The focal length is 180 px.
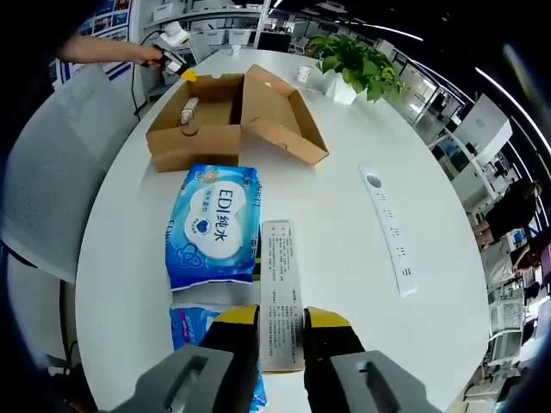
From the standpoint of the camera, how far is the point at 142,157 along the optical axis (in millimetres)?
277

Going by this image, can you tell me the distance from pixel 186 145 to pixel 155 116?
28.9 centimetres

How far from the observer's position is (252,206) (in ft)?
0.763

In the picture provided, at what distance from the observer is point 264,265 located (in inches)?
4.90

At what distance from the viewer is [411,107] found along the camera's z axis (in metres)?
3.315

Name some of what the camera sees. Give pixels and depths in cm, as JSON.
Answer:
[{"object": "white power strip", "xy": [389, 231], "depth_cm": 31.6}, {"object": "long white printed strip", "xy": [281, 292], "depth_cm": 11.4}, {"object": "blue soft pack", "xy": [211, 225], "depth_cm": 20.5}]

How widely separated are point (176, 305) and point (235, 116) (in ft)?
1.355

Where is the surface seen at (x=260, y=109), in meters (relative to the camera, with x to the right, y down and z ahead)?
(-0.042, -0.210, 0.293)

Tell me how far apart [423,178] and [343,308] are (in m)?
0.535

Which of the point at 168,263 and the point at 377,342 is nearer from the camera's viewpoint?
the point at 168,263

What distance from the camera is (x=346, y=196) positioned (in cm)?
33.1

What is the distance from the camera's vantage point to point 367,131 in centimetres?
51.0

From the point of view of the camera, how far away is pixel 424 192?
0.431 m

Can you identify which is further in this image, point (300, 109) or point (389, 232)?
point (300, 109)

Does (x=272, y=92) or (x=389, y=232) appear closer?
(x=389, y=232)

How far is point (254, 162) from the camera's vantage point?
322mm

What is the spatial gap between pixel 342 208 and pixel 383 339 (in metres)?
0.240

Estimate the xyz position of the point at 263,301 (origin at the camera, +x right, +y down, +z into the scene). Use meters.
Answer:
(-0.013, 0.051, 0.109)
